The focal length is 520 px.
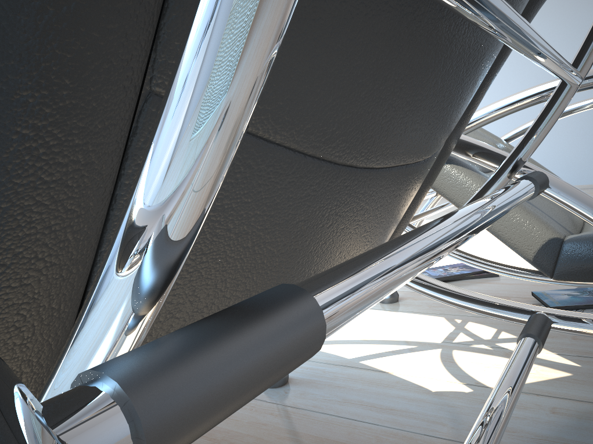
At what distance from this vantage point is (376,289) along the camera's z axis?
24cm

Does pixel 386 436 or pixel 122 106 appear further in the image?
pixel 386 436

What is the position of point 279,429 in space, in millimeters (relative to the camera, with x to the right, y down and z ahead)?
(-37, 448, 1108)

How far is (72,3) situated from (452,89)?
32 centimetres

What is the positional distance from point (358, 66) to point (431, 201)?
1.57 meters

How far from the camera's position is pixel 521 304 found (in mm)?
776

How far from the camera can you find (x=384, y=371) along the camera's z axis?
135cm

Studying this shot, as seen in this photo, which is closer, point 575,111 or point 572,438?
point 572,438

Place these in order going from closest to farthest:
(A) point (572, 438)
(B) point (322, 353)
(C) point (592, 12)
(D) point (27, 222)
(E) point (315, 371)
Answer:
(D) point (27, 222) < (A) point (572, 438) < (E) point (315, 371) < (B) point (322, 353) < (C) point (592, 12)

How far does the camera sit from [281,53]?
268 millimetres

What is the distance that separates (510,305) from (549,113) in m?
0.29

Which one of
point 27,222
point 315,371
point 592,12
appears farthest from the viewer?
point 592,12

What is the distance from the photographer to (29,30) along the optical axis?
18 cm

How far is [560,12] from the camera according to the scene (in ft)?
16.5

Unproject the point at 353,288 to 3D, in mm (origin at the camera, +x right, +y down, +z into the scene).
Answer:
(25, 29, 225)

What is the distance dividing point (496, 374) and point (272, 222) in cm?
111

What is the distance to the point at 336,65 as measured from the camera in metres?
0.30

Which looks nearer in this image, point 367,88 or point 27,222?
point 27,222

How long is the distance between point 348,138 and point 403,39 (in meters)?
0.07

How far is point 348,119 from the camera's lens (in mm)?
332

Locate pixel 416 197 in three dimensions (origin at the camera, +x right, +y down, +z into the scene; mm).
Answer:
(169, -34, 725)

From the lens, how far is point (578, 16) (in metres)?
4.96

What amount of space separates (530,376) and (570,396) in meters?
0.12
